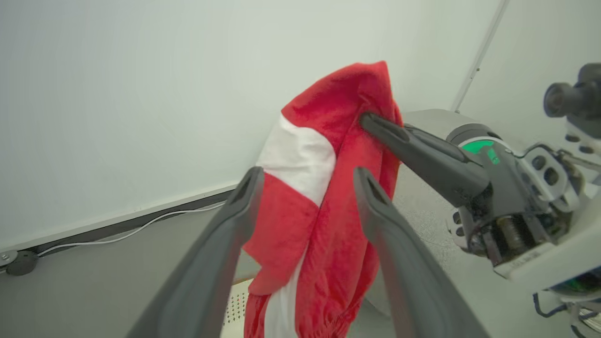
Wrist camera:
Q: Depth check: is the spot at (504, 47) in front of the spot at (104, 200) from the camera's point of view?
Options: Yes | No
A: No
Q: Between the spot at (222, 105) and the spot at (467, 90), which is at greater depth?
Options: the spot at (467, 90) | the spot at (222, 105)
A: the spot at (467, 90)
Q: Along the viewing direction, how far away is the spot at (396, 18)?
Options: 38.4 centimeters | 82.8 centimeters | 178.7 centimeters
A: 82.8 centimeters
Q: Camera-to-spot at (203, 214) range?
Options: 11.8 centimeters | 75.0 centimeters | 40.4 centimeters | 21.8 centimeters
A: 75.0 centimeters
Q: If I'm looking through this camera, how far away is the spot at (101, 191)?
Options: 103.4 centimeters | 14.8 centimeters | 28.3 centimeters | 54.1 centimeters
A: 54.1 centimeters
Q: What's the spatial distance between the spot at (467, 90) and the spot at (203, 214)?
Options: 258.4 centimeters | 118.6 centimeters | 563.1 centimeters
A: 118.6 centimeters
